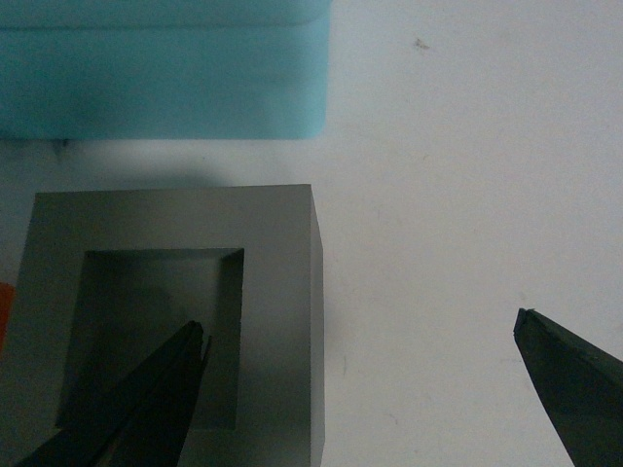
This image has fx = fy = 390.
**Question:** You're looking through the wrist camera. How would you move to aim straight at the gray cube?
**Answer:** left by 6.8 cm, then up by 0.0 cm

**Question:** How much does the wrist need to advance for the fingertips to be even with the gray cube?
**Answer:** approximately 2.6 cm

**Question:** Is 20 cm more than the distance from the fingertips to the box at (111,68)?
**Answer:** yep

